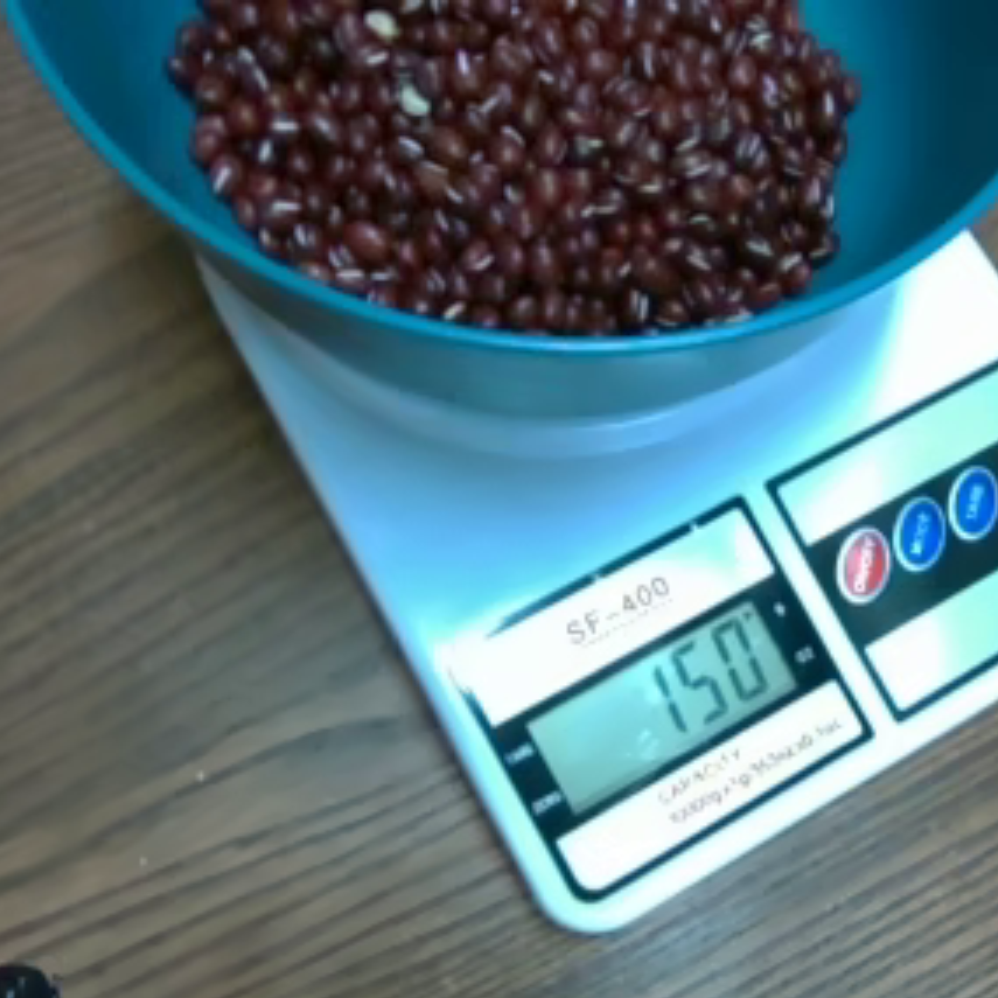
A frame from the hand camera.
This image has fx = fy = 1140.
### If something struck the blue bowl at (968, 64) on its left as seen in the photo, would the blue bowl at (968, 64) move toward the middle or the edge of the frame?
the edge

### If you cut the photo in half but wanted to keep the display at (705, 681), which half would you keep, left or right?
right

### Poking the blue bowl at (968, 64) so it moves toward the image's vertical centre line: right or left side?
right

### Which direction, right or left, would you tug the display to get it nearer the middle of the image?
left

